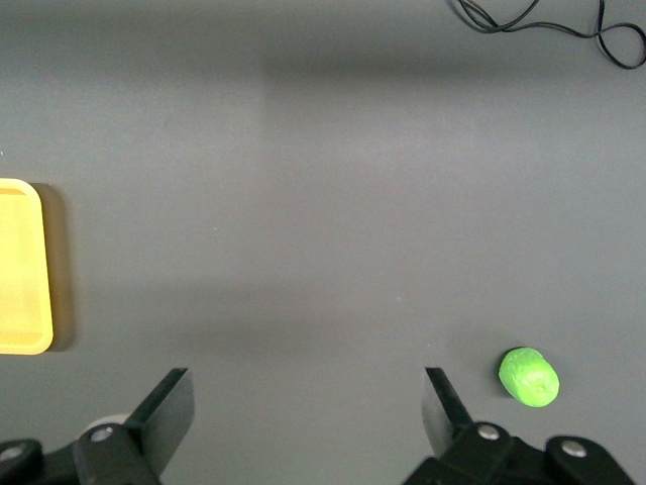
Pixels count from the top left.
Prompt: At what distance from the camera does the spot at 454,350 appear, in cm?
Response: Around 59.6 cm.

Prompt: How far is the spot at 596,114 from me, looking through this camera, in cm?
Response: Around 53.8 cm.

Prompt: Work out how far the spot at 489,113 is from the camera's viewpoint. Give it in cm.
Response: It's roughly 54.3 cm from the lens.

